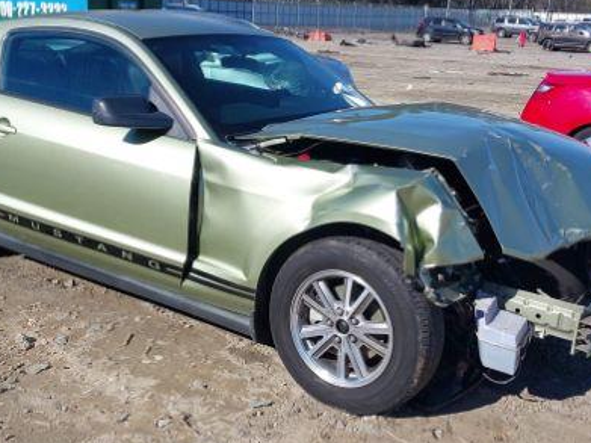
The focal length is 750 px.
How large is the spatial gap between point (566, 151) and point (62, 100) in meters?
2.64

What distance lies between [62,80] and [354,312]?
84.8 inches

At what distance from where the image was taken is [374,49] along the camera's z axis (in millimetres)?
35664

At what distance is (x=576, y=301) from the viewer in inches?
128

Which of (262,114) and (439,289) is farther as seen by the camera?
(262,114)

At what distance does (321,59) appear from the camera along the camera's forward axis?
16.4 feet

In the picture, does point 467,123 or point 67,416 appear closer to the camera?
point 67,416

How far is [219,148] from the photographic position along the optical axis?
344cm

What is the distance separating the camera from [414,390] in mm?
3047

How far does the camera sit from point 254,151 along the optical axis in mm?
3438

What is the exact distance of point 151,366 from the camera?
143 inches

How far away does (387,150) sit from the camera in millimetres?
3476

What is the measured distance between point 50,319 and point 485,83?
1670 cm

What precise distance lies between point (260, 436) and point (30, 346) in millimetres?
1400

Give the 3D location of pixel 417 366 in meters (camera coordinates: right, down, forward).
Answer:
(0.48, 0.58, 2.98)

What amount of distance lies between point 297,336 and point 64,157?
1585mm

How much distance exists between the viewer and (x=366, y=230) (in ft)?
10.2

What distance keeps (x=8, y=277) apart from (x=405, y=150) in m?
2.75

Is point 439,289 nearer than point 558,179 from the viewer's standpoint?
Yes

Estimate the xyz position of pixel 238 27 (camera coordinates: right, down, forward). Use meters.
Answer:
(-0.36, -1.20, 4.62)

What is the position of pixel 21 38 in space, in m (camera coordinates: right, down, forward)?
(-1.61, -1.08, 4.35)
